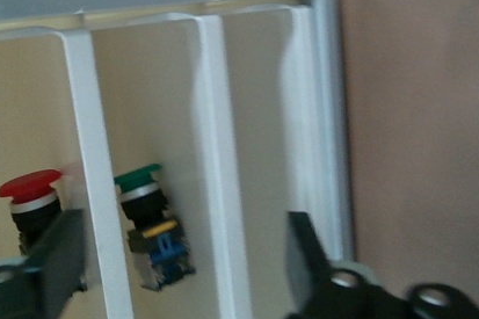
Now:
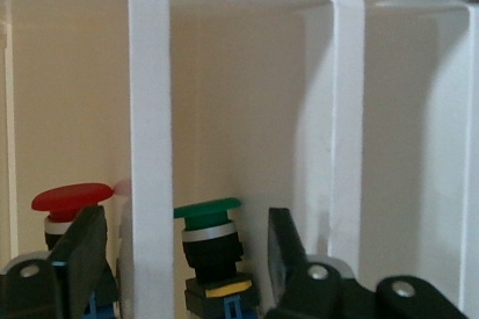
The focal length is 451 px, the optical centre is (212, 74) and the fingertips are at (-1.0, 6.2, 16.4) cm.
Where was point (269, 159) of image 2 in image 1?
[176, 132]
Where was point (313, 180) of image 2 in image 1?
[205, 150]
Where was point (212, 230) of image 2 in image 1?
[141, 189]
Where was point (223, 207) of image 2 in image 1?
[147, 171]
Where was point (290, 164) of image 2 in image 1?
[189, 134]
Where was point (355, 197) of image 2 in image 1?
[233, 163]
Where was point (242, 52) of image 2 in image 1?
[147, 54]
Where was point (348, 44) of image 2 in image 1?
[214, 48]
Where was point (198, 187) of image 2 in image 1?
[126, 159]
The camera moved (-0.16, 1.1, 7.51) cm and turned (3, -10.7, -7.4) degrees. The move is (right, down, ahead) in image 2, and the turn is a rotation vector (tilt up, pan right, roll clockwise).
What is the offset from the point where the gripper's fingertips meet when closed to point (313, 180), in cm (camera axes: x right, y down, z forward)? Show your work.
Same point in image 1: (205, 150)
Lens distortion: small
With the camera's turn undone = (205, 150) rotated by (-3, 10.7, 7.4) degrees = (279, 180)
Disparity in x = 279 - 313 = -34 px
Pixels from centre = 279 - 212 = 67 px
Depth = (focal length * move right - pixels from centre * move ahead) / disparity = (451 * (-0.16) - 67 * 7.51) / (-34) = (-72.16 - 503.17) / (-34) = -575.33 / (-34) = 16.9 cm
Right of the camera = (x - centre x) * depth / focal length = (313 - 212) * 16.9 / 451 = 3.8 cm
Down from the camera = (y - centre y) * depth / focal length = (180 - 74) * 16.9 / 451 = 4.0 cm
From the fingertips = (right, down, depth) - fingertips = (3.8, 4.0, 16.9) - (-1.0, 6.2, 16.4) = (4.8, -2.2, 0.5) cm
Between the fingers? no
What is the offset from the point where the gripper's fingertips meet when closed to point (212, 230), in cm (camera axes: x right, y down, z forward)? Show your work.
Same point in image 1: (141, 189)
Lens distortion: small
With the camera's turn undone = (141, 189) rotated by (-3, 10.7, 7.4) degrees = (209, 208)
Disparity in y = 208 - 230 = -22 px
Pixels from centre = 208 - 74 = 134 px
Depth = (focal length * move down - pixels from centre * move ahead) / disparity = (451 * 1.1 - 134 * 7.51) / (-22) = (496.1 - 1006.34) / (-22) = -510.24 / (-22) = 23.2 cm
Right of the camera = (x - centre x) * depth / focal length = (212 - 212) * 23.2 / 451 = 0.0 cm
Down from the camera = (y - centre y) * depth / focal length = (230 - 74) * 23.2 / 451 = 8.0 cm
From the fingertips = (right, down, depth) - fingertips = (0.0, 8.0, 23.2) - (-1.0, 6.2, 16.4) = (1.0, 1.8, 6.8) cm
Between the fingers? no
